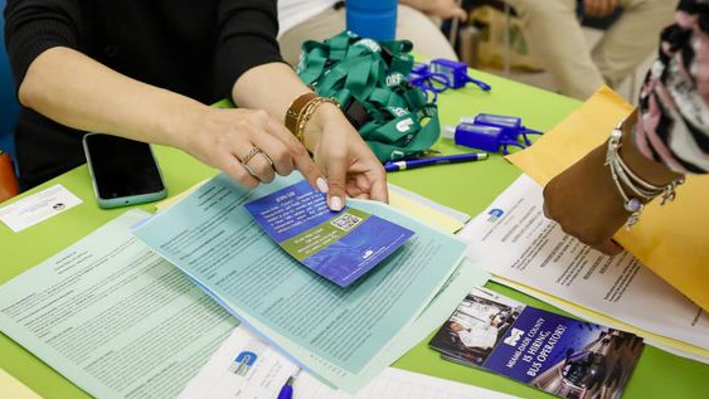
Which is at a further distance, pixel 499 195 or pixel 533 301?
pixel 499 195

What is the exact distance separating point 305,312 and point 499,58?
2.57m

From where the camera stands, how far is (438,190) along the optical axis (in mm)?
820

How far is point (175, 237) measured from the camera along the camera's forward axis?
66cm

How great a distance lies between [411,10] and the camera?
6.10 ft

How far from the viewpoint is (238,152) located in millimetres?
710

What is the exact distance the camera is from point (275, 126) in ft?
2.43

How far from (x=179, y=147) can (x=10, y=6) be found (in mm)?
444

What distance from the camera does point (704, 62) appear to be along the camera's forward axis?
42 cm

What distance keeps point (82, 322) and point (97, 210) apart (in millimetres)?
224

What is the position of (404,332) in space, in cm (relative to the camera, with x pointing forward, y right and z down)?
(58, 5, 15)

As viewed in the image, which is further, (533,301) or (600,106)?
(600,106)

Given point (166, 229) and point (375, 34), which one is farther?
point (375, 34)

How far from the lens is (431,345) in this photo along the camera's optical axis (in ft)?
1.88

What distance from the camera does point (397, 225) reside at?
67cm

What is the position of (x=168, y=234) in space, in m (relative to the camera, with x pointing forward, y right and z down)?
(0.66, -0.23, 0.04)

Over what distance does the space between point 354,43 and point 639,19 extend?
1.98 meters

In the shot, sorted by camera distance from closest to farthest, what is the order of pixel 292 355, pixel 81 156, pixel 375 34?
pixel 292 355 < pixel 81 156 < pixel 375 34

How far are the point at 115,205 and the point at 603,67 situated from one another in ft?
8.06

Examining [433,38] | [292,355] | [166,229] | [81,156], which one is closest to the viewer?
[292,355]

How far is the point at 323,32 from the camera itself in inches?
66.8

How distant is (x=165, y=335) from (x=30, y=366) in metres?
0.13

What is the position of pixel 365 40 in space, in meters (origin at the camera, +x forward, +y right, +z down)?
(1.05, 0.02, -0.31)
